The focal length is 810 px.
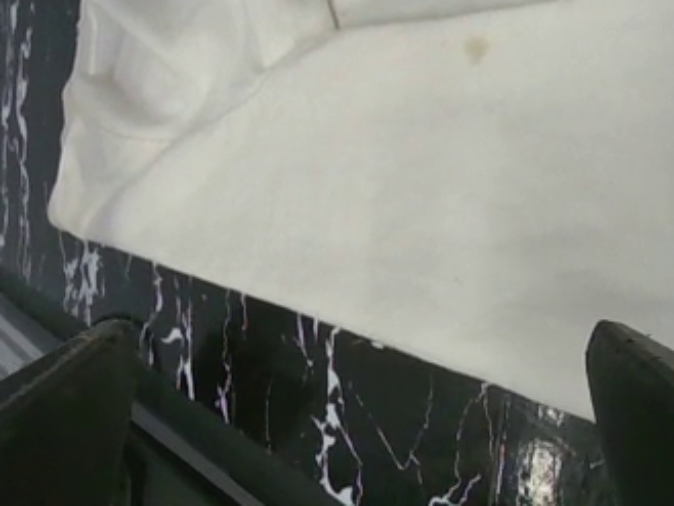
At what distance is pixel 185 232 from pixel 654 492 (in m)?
0.292

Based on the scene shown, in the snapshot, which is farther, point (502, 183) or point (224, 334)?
point (224, 334)

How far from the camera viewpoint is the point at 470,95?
23.5 centimetres

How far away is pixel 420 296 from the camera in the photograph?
0.256m

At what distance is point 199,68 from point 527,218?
0.199m

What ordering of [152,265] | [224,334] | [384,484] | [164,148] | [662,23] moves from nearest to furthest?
[662,23], [384,484], [224,334], [164,148], [152,265]

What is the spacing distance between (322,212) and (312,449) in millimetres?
94

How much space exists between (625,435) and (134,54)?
0.361 m

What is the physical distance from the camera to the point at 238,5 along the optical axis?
342 millimetres

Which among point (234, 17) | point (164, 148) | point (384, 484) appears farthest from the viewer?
point (164, 148)

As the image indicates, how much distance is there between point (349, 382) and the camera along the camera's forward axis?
0.295 meters

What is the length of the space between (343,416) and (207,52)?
0.565 feet

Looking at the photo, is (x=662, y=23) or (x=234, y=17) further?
(x=234, y=17)

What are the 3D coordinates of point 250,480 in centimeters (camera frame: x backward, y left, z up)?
(-35.7, 3.8, -10.0)

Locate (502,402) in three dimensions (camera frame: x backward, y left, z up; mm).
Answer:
(-236, -49, -44)

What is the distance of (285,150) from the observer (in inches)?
12.27

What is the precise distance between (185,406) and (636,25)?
293 mm

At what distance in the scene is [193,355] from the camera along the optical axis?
0.394 metres

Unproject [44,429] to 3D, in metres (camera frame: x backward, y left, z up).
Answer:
(-0.110, 0.040, -0.024)

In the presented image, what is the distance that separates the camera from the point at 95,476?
0.429 ft

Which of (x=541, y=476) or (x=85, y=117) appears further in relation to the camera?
(x=85, y=117)

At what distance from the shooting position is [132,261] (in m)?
0.449

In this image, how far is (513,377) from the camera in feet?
0.745
